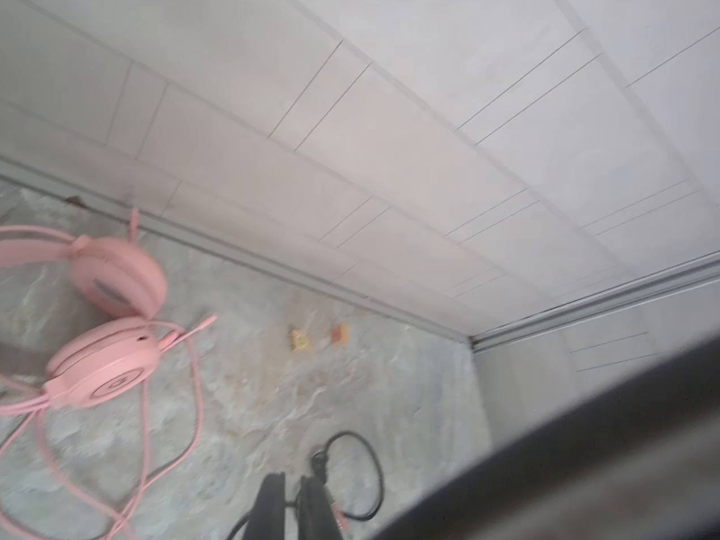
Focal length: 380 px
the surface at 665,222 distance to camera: 67.2cm
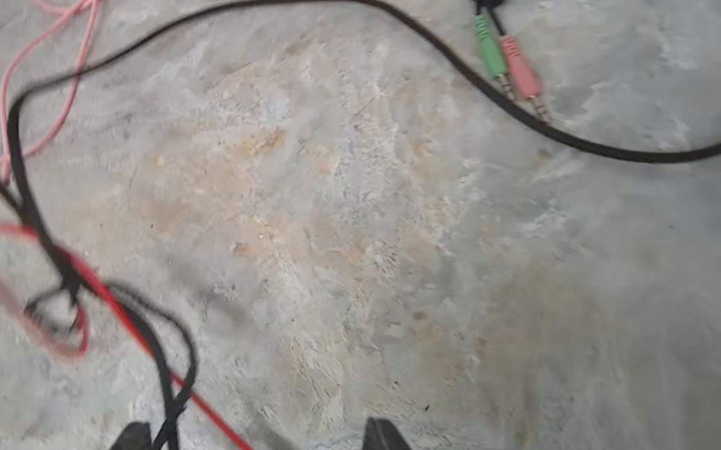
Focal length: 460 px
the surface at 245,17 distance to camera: 28.9cm
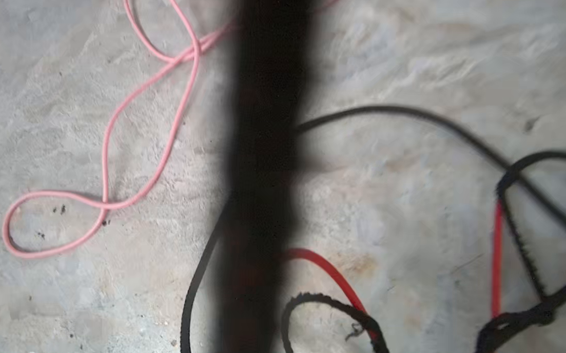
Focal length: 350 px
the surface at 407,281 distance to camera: 19.6cm
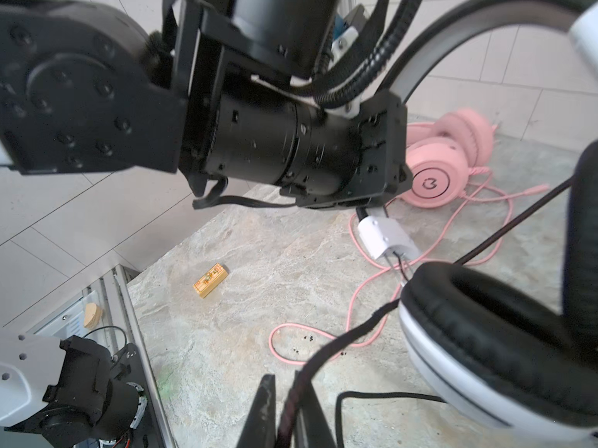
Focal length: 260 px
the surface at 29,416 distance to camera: 20.9cm
